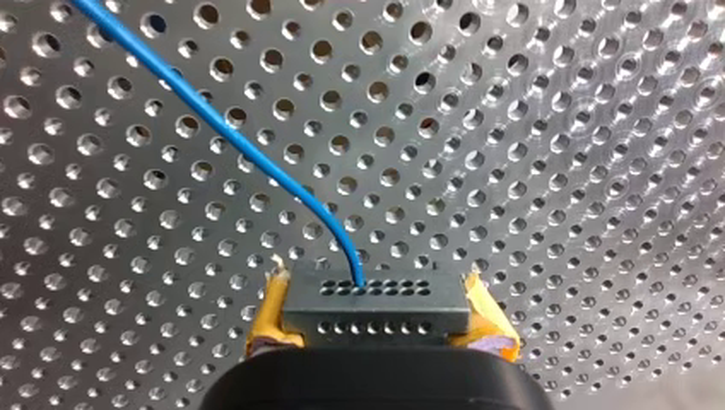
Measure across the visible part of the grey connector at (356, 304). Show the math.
Real span ~ 4.0 cm
Opposite edges: (286, 301), (467, 310)
Span in the image = sqrt((467 - 286)**2 + (310 - 301)**2) = 181 px
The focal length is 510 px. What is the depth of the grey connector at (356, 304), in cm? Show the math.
Depth = focal length * real span / span in the image = 510 * 4.0 / 181 = 11.3 cm
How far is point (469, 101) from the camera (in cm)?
22.4
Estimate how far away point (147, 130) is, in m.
0.213
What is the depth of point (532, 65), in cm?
22.0
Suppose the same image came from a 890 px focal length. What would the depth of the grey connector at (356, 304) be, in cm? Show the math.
Depth = focal length * real span / span in the image = 890 * 4.0 / 181 = 19.7 cm
